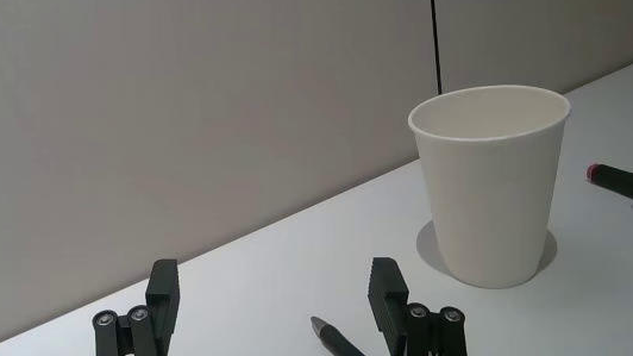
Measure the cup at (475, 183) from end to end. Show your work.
Real size ≈ 13.2 cm
Edge pixels: (458, 277), (494, 85)
Apparent size = √((494 - 458)² + (277 - 85)²) = 195 px
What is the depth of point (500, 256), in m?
0.290
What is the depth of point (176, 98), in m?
0.378
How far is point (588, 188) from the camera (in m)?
0.376
